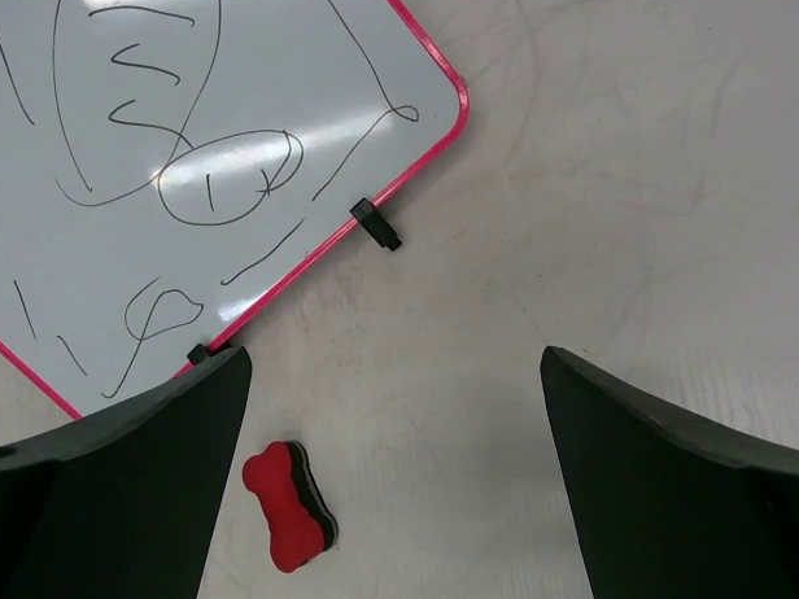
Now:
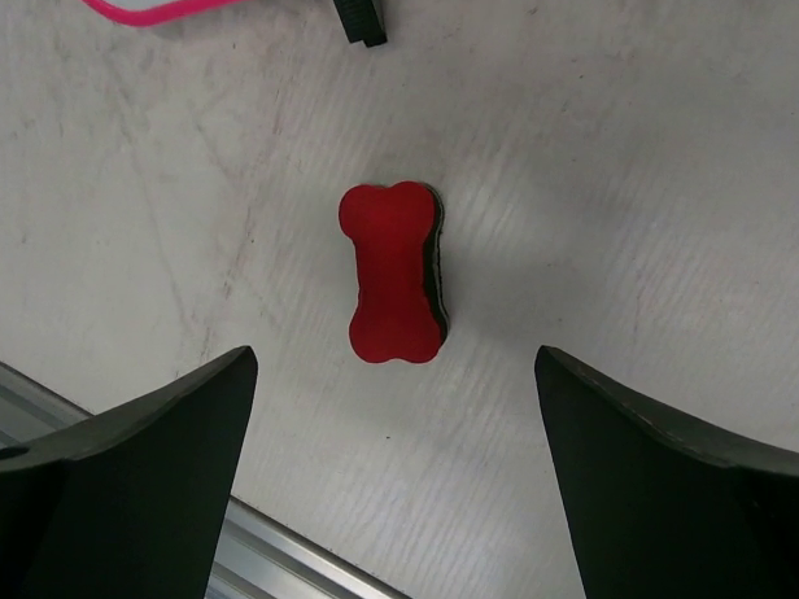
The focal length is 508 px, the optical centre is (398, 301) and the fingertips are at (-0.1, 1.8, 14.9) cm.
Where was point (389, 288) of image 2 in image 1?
[283, 512]
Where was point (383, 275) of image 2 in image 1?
[277, 506]
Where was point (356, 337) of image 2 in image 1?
[276, 558]
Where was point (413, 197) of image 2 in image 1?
[278, 452]
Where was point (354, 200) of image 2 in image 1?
[249, 467]
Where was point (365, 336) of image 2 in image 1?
[280, 554]
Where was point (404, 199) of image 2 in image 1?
[273, 455]
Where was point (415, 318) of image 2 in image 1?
[303, 524]
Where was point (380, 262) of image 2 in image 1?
[273, 499]
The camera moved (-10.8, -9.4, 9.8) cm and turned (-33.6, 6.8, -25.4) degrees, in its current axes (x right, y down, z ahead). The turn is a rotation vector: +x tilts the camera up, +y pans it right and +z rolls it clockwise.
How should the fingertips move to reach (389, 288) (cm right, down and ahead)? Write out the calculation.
Match in image 1: (283, 512)
Lens distortion: small
Corrected for the turn = (283, 512) rotated by (33.6, -6.8, 25.4) degrees = (208, 129)
Disparity in x = 208 - 389 = -181 px
Pixels from centre = 208 - 398 = -190 px
Depth = (focal length · move right - pixels from centre · move ahead) / disparity = (508 · (-10.8) - (-190) · 9.8) / (-181) = (-5486.4 - (-1862)) / (-181) = -3624.4 / (-181) = 20.0 cm
Right of the camera = (x - centre x) · depth / focal length = (389 - 398) · 20.0 / 508 = -0.4 cm
Down from the camera = (y - centre y) · depth / focal length = (288 - 301) · 20.0 / 508 = -0.5 cm
From the fingertips = (right, down, depth) - fingertips = (-0.4, -0.5, 20.0) - (-0.1, 1.8, 14.9) = (-0.3, -2.3, 5.1) cm
Would the fingertips close on that exact spot? no
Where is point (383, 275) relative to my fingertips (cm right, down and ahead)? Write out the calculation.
Match in image 1: (277, 506)
Lens distortion: small
Corrected for the turn = (277, 506) rotated by (33.6, -6.8, 25.4) degrees = (204, 121)
Disparity in x = 204 - 383 = -179 px
Pixels from centre = 204 - 398 = -194 px
Depth = (focal length · move right - pixels from centre · move ahead) / disparity = (508 · (-10.8) - (-194) · 9.8) / (-179) = (-5486.4 - (-1901.2)) / (-179) = -3585.2 / (-179) = 20.0 cm
Right of the camera = (x - centre x) · depth / focal length = (383 - 398) · 20.0 / 508 = -0.6 cm
Down from the camera = (y - centre y) · depth / focal length = (275 - 301) · 20.0 / 508 = -1.0 cm
From the fingertips = (right, down, depth) - fingertips = (-0.6, -1.0, 20.0) - (-0.1, 1.8, 14.9) = (-0.5, -2.8, 5.1) cm
Would the fingertips close on that exact spot? no
